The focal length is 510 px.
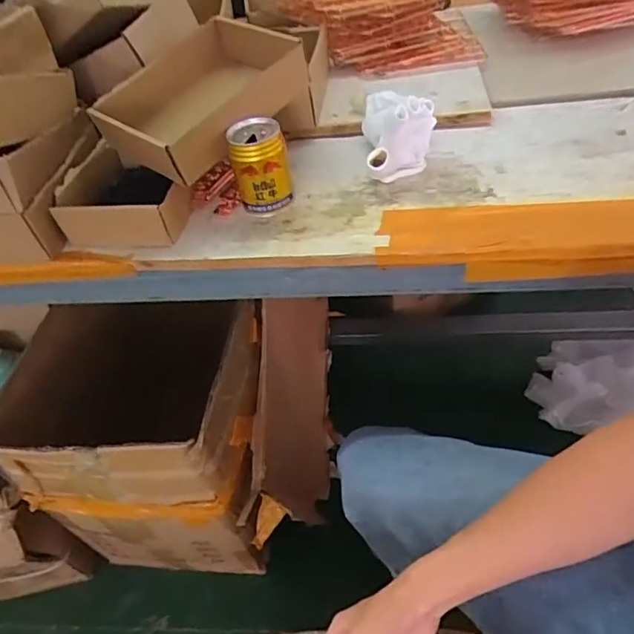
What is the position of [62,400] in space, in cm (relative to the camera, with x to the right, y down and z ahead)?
(-35.0, 11.5, 70.7)

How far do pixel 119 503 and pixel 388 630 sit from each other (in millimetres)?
474

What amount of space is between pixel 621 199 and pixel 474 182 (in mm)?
149

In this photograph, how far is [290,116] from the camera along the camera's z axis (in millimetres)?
660

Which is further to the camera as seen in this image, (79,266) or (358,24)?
(358,24)

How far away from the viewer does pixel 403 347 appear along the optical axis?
1.158 m

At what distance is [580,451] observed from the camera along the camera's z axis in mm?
396

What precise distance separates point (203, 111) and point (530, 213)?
41.0cm

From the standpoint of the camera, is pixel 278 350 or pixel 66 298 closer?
pixel 66 298

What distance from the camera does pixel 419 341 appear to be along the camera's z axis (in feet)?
3.754

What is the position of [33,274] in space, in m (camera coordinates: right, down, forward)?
(-0.330, -0.050, 0.596)

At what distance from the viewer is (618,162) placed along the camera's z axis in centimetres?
56.2

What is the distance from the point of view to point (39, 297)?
24.59 inches

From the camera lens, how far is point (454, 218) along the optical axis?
1.785 feet

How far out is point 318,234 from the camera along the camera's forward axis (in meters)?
0.561

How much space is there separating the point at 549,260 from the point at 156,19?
0.636 meters

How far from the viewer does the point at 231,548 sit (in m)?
0.871

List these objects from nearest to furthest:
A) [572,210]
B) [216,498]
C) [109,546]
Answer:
[572,210] → [216,498] → [109,546]

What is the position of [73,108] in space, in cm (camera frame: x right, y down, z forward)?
(-29.1, -24.9, 61.4)

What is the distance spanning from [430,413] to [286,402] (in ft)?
1.209

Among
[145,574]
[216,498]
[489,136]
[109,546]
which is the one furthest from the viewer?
[145,574]

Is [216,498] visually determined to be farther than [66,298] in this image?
Yes

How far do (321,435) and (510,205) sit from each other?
0.687 m
